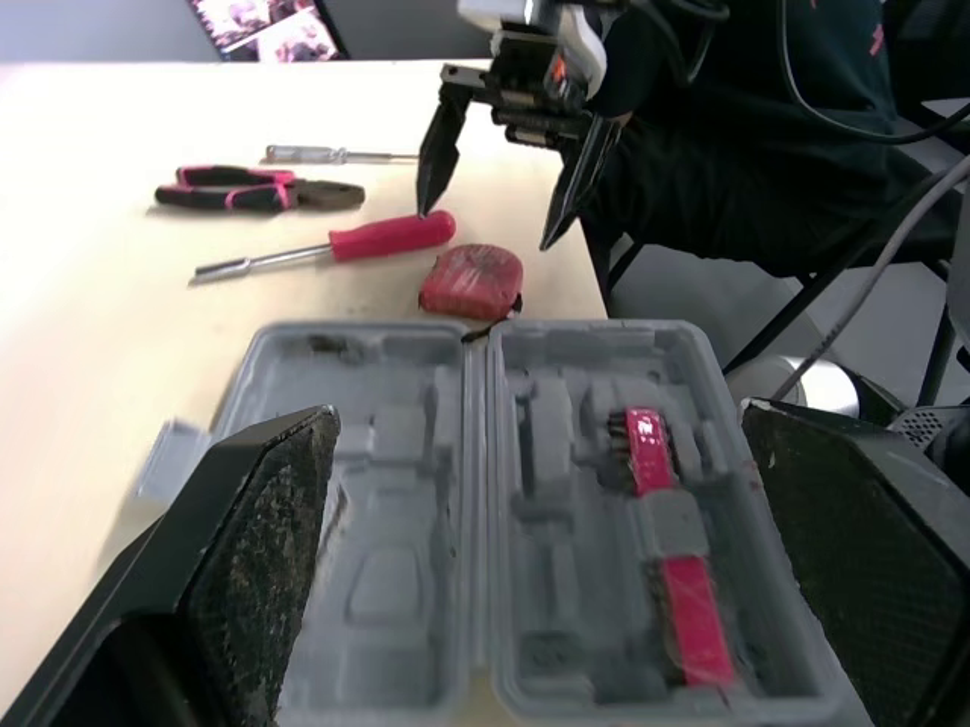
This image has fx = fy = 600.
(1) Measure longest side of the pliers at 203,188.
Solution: 15.1 cm.
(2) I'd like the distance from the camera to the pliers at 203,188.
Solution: 44.1 cm.
